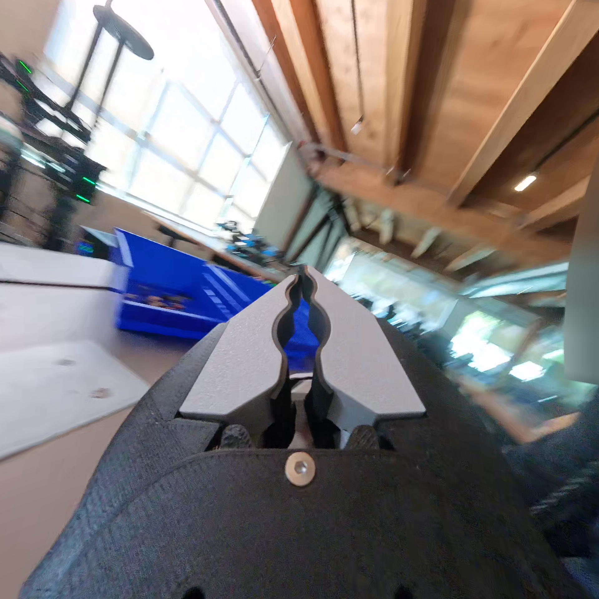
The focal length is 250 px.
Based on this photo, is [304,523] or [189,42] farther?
[189,42]

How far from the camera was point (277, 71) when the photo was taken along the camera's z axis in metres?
3.32

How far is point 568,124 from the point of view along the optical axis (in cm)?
248.3

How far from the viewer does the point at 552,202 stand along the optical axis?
3.43 m

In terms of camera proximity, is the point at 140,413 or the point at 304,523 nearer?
the point at 304,523

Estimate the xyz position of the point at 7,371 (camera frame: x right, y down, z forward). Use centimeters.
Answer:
(-27.9, 6.8, 24.0)

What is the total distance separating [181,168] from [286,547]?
12.069ft

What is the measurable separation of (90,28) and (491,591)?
313.4 cm

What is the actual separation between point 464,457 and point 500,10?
330.6 centimetres

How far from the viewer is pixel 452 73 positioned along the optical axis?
2.56 meters

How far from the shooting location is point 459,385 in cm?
256.8

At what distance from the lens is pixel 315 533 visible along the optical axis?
4.2 cm

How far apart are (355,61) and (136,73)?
7.879 feet

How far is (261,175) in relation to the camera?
427.4cm

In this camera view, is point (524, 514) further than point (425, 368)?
No

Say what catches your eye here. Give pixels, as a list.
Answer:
- blue box (168, 291)

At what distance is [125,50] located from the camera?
2.09m

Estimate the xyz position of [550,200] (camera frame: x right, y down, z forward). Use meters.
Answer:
(3.530, -1.389, 3.535)
